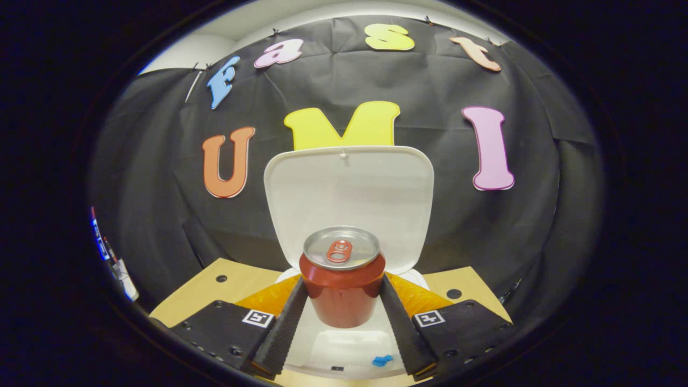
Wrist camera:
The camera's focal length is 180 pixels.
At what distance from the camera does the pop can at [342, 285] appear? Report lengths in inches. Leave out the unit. 3.9
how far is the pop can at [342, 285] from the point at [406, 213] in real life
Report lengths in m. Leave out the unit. 0.121
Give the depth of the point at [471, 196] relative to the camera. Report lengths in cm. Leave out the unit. 41.2
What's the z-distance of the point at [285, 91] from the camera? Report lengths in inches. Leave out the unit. 18.1
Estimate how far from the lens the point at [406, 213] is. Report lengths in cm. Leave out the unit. 18.6
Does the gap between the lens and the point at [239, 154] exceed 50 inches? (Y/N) N
